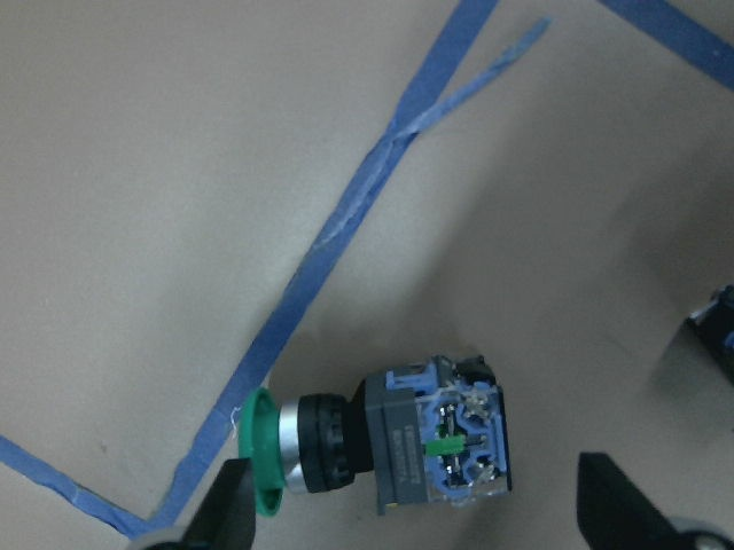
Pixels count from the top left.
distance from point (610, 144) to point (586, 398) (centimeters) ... 8.2
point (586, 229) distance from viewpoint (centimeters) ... 16.6
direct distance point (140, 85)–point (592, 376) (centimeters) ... 17.3
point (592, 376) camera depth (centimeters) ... 17.5
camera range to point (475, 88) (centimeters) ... 16.0
